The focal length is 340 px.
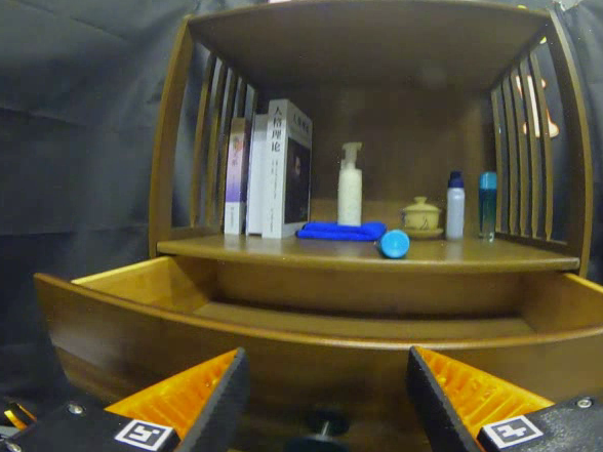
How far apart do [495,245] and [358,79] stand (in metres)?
0.45

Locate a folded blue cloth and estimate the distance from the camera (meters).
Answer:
[340,231], 0.535 meters

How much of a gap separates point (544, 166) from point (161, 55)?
1269 millimetres

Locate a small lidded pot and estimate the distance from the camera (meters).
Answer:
(421, 215), 0.533 meters

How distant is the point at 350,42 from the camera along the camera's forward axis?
45.8 cm

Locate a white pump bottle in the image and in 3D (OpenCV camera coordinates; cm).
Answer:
(351, 186), at (8.6, -8.0, 57.6)

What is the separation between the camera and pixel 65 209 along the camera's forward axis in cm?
76.4

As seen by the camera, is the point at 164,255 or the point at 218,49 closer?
the point at 164,255

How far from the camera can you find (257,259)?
1.200 feet

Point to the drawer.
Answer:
(367, 342)

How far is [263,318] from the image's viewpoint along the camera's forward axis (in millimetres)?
435

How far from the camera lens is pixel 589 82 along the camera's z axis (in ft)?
3.02

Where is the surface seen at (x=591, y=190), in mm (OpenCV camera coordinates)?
(335, -44, 280)

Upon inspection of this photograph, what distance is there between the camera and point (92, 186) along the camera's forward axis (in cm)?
84.4

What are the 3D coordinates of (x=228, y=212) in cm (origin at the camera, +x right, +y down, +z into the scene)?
(-12.7, -2.6, 57.2)

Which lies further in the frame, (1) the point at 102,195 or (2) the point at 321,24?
(1) the point at 102,195

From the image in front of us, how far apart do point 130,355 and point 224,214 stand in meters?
0.41

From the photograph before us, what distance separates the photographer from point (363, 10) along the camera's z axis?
357 millimetres

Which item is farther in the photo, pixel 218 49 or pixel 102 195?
pixel 102 195

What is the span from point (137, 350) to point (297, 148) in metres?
0.48

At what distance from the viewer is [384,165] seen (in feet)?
2.18
